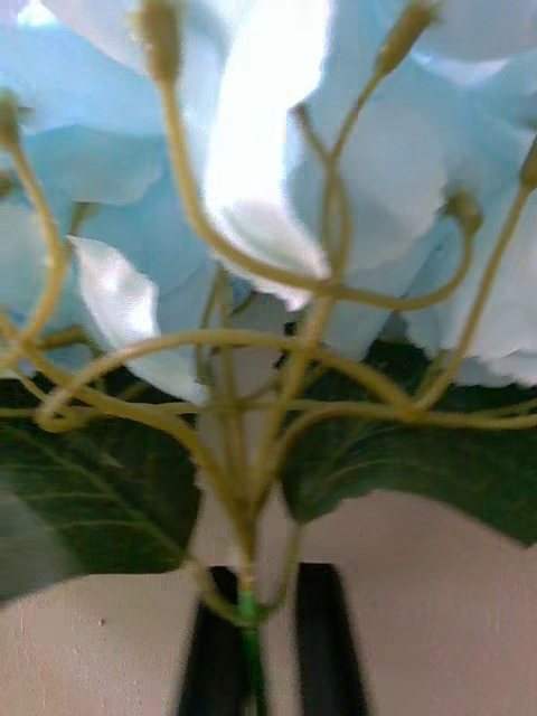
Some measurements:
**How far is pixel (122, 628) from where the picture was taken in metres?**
about 0.113 metres

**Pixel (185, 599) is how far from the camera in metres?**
about 0.112 metres

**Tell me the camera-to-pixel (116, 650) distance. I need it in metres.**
about 0.113 metres

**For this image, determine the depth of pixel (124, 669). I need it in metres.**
about 0.112 metres

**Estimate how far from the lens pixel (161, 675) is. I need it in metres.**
about 0.111 metres

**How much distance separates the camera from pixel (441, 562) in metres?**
about 0.108 metres

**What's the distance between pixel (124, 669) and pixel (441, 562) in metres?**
about 0.085 metres

